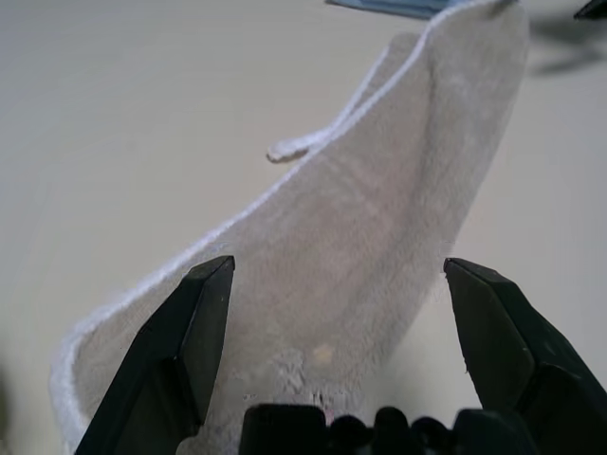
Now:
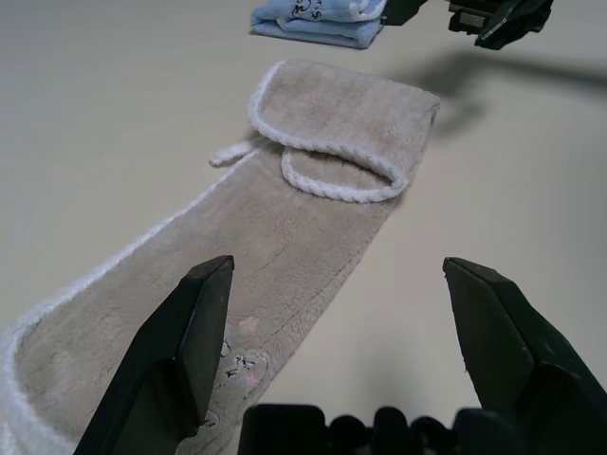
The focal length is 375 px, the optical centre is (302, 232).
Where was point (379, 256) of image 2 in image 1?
hidden
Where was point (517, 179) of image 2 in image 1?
out of view
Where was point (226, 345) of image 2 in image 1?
[299, 377]
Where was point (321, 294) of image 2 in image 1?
[404, 321]
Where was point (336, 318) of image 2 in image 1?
[423, 351]
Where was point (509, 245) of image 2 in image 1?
out of view
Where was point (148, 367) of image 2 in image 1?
on the gripper
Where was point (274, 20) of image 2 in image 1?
out of view
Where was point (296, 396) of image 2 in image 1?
hidden
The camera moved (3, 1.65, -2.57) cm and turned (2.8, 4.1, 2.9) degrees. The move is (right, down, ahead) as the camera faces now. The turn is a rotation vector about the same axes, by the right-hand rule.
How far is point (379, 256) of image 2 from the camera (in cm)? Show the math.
In image 1: hidden, so can't triangulate
Depth ≈ 23.8 cm
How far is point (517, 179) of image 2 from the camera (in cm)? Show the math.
In image 1: out of view, so can't triangulate
Depth ≈ 28.4 cm
